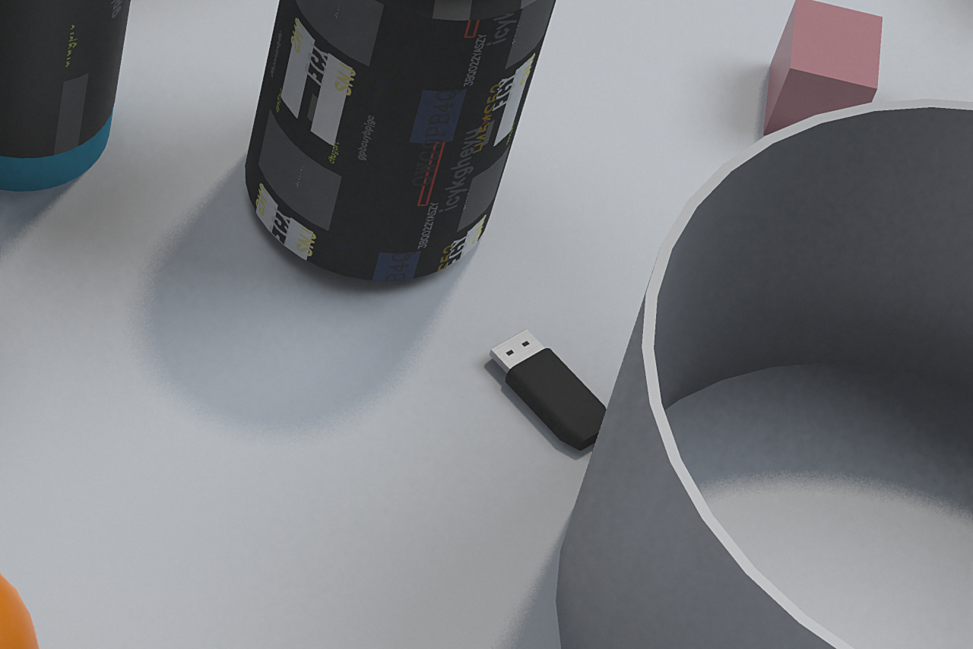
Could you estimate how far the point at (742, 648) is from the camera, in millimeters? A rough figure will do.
Roughly 762 millimetres from the viewpoint.
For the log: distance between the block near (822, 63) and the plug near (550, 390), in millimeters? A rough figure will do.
approx 148 millimetres
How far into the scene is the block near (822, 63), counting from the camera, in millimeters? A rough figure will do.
Estimated at 976 millimetres.
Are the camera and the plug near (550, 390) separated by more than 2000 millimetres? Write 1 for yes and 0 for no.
0
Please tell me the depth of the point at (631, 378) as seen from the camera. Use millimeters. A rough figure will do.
That's 791 millimetres.
